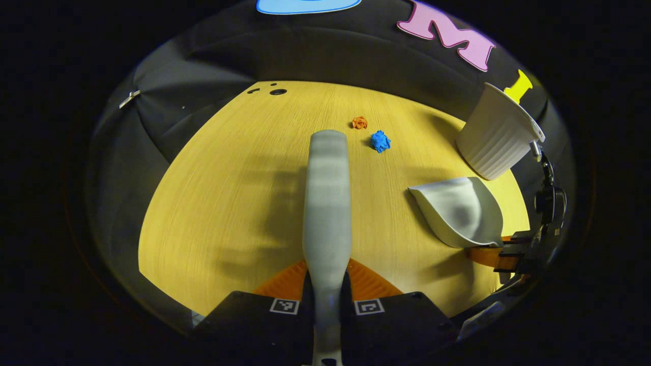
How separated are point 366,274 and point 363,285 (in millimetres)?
15

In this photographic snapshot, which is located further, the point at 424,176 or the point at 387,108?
the point at 387,108

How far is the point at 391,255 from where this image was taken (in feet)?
0.575

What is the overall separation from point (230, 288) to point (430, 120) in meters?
0.598

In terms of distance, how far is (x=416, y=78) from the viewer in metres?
0.344

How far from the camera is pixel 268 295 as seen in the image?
7.0 centimetres

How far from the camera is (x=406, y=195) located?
22.3cm

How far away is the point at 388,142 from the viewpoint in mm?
268

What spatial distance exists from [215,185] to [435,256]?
0.345 meters

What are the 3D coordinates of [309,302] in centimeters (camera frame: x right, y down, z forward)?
(-0.8, 7.5, 6.9)

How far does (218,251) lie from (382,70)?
1.999 feet

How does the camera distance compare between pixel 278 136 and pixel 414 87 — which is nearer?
pixel 278 136

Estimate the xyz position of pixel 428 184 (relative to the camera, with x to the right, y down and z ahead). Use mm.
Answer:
(176, -3, 236)

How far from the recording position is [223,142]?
25.4 cm

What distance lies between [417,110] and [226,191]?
535 millimetres

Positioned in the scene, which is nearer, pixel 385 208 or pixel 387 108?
pixel 385 208

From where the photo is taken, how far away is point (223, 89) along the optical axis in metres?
0.396

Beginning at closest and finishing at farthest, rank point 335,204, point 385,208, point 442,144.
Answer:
point 335,204
point 385,208
point 442,144

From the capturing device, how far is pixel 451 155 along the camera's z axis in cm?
29.5

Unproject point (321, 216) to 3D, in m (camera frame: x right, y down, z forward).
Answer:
(-0.002, 0.022, 0.106)

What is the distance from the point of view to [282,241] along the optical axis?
0.584ft

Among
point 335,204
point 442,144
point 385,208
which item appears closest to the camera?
point 335,204

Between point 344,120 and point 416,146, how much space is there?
0.163 meters
